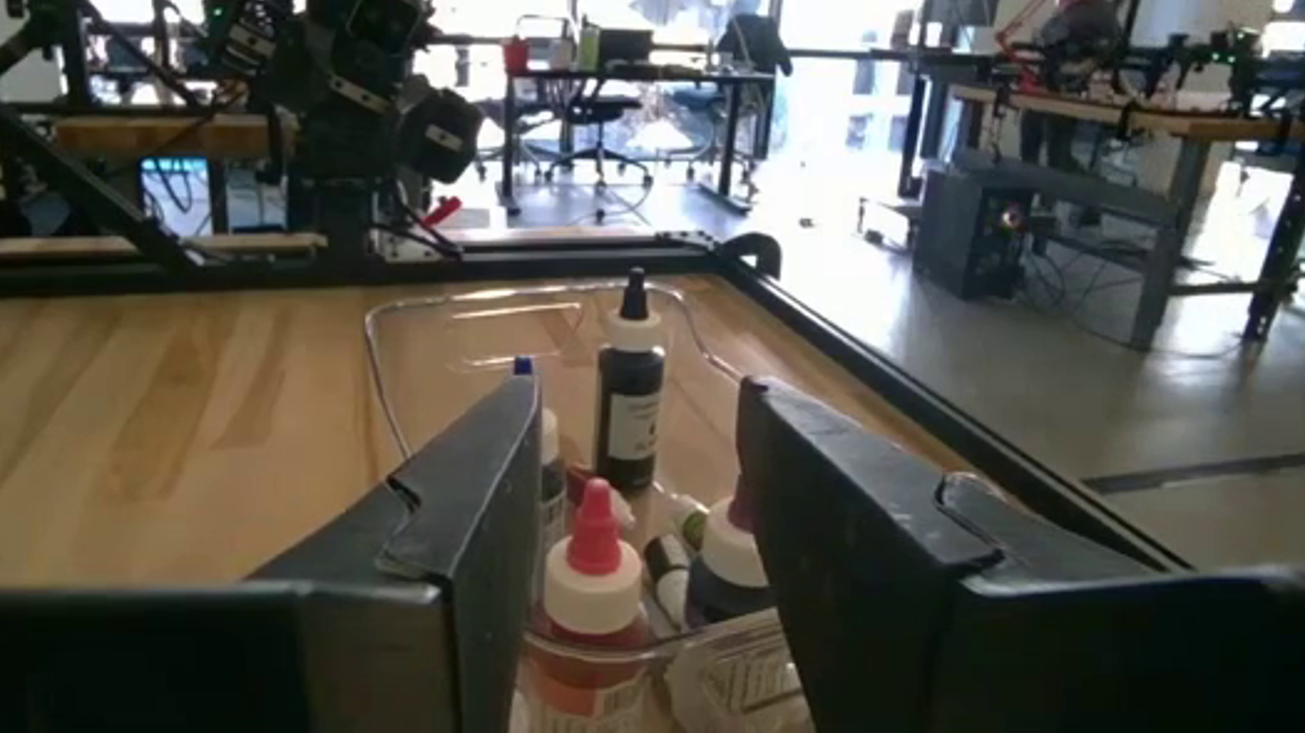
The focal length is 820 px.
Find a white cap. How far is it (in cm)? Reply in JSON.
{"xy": [729, 555], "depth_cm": 24.4}
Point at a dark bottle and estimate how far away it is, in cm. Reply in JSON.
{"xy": [630, 368], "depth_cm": 41.3}
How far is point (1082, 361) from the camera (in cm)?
278.7
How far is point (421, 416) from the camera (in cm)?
50.9
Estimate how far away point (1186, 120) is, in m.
2.401
